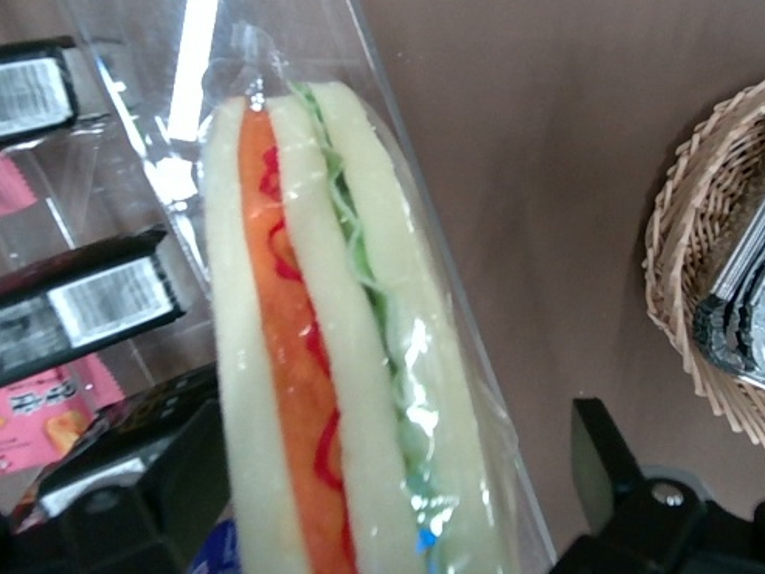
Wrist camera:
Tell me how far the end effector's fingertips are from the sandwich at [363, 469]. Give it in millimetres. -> It's 37 millimetres.
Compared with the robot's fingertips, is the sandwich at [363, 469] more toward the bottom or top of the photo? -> The sandwich at [363, 469] is nearer the bottom of the photo than the robot's fingertips.
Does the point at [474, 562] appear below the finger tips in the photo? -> Yes.
